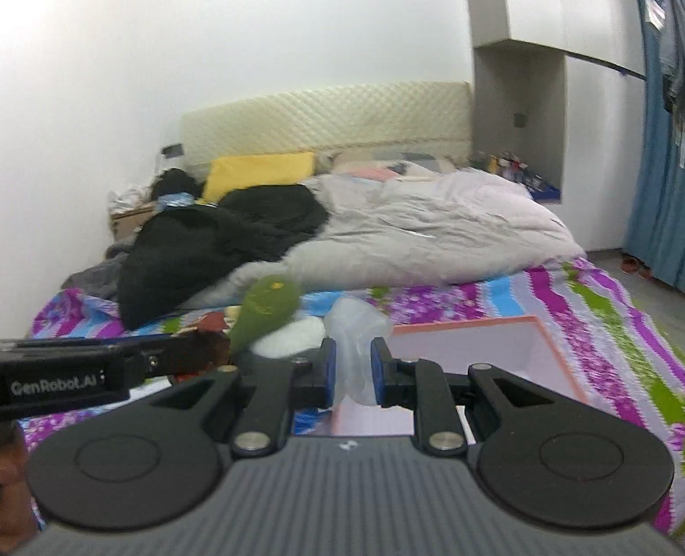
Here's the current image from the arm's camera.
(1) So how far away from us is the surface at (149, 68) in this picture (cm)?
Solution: 163.6 cm
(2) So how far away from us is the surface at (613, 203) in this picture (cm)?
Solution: 156.8 cm
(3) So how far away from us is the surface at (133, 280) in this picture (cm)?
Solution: 70.7 cm
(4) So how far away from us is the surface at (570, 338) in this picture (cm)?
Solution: 54.0 cm
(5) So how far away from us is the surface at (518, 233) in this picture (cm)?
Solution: 88.7 cm
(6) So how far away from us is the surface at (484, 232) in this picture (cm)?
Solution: 87.1 cm
